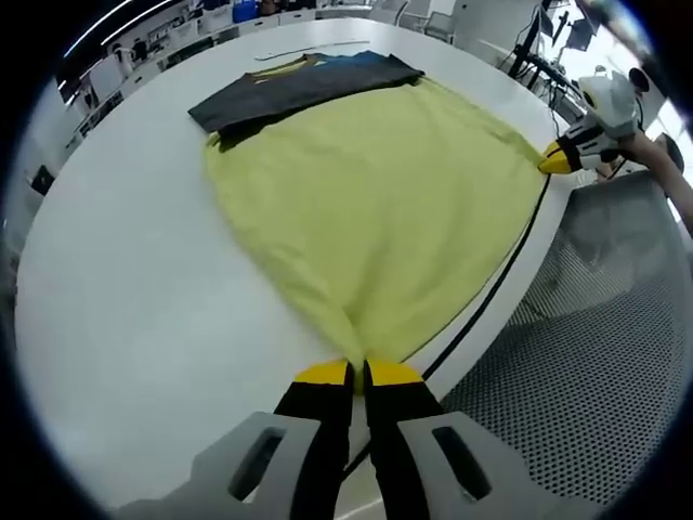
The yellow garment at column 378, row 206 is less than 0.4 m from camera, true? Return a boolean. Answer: true
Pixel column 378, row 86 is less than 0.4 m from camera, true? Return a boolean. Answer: true
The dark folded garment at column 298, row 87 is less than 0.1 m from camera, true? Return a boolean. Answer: false
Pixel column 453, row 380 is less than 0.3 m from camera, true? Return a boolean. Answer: true
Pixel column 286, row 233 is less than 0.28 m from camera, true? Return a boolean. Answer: true
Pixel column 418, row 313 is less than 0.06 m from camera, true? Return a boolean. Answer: false
